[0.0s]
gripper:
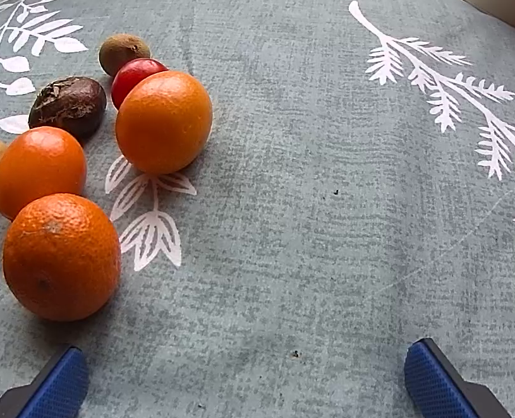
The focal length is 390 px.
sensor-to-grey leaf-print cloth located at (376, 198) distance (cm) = 14.5
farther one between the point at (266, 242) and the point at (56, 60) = point at (56, 60)
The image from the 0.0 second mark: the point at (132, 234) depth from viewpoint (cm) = 13.8
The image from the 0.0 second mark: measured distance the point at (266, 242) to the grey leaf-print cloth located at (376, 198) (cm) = 4.7
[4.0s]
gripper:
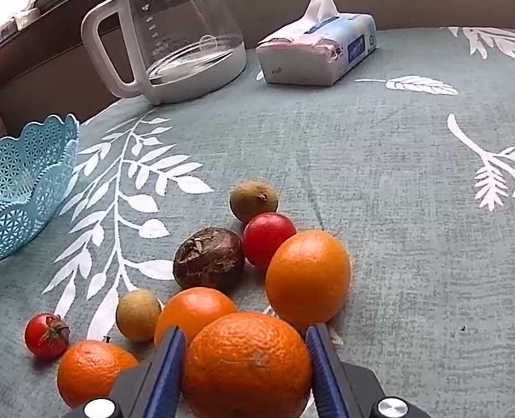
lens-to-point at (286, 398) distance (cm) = 9.1
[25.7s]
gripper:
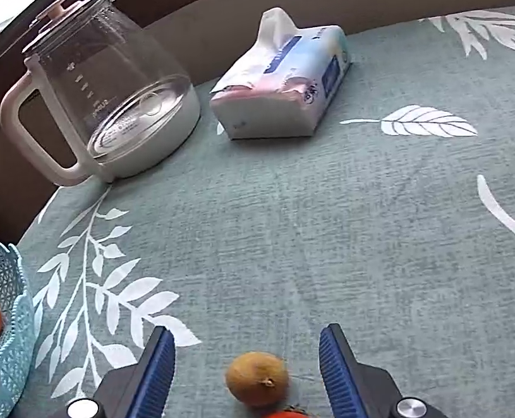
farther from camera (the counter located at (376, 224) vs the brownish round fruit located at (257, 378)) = counter
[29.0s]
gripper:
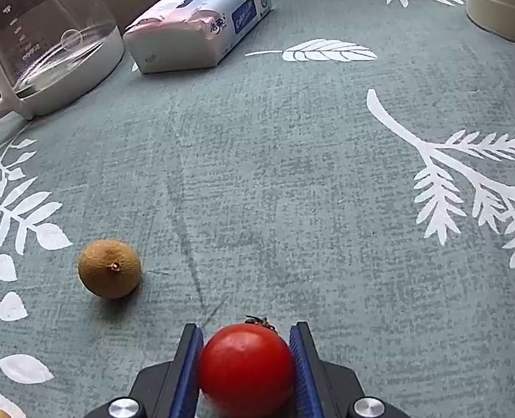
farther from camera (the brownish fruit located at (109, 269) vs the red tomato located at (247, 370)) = brownish fruit
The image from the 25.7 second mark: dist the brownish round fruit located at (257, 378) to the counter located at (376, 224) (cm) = 11.2
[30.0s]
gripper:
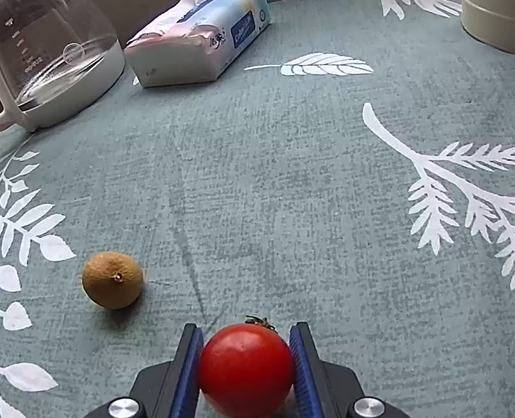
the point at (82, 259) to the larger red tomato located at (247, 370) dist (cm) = 14.1
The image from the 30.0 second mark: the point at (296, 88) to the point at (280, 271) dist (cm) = 14.7
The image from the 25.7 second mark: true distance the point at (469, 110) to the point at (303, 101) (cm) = 12.9
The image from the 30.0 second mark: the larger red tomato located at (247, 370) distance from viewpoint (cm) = 10.1
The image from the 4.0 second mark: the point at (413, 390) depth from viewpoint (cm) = 13.0
